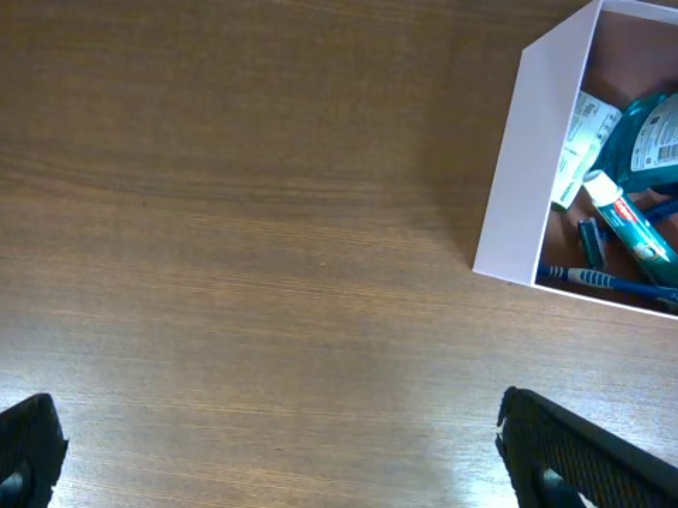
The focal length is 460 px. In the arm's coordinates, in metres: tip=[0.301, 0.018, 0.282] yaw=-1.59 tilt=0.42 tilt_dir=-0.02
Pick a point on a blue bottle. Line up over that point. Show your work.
Blue bottle: at (673, 140)
Where the gripper would land: (285, 282)
Gap right in the picture ≈ 0.262 m
Gap up in the picture ≈ 0.108 m
Picture right, in the arm's axes = (cos(yaw), sin(yaw)) = (cos(-1.59), sin(-1.59)) = (-0.019, -1.000)
Picture up, in the arm's axes = (-sin(yaw), cos(yaw)) = (1.000, -0.019)
Move = gap right * picture right + gap up * picture up = 0.262 * (-0.019, -1.000) + 0.108 * (1.000, -0.019) = (0.103, -0.264) m
Target = tip + move = (0.301, 0.018) + (0.103, -0.264) = (0.404, -0.246) m
Length of the move = sqrt(0.103^2 + (-0.264)^2) = 0.283 m
Lined up before the move (within 0.02 m)? 0.283 >= 0.02, so no
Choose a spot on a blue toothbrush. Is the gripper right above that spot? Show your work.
Blue toothbrush: at (588, 277)
Where the gripper would land: (285, 282)
Gap right in the picture ≈ 0.251 m
Gap up in the picture ≈ 0.009 m
Picture right, in the arm's axes = (cos(yaw), sin(yaw)) = (cos(-1.59), sin(-1.59)) = (-0.019, -1.000)
Picture up, in the arm's axes = (-sin(yaw), cos(yaw)) = (1.000, -0.019)
Move = gap right * picture right + gap up * picture up = 0.251 * (-0.019, -1.000) + 0.009 * (1.000, -0.019) = (0.004, -0.251) m
Target = tip + move = (0.301, 0.018) + (0.004, -0.251) = (0.305, -0.233) m
Length of the move = sqrt(0.004^2 + (-0.251)^2) = 0.251 m
Lined up (within 0.02 m)? 0.251 >= 0.02, so no
